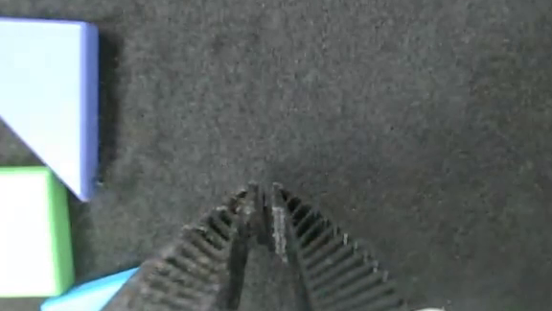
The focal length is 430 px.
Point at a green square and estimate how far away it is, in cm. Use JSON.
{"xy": [33, 232], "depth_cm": 11.8}
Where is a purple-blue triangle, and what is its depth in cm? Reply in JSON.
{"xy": [53, 96], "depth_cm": 11.7}
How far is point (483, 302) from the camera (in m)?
0.134
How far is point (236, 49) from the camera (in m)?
0.123
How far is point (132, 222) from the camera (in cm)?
12.8
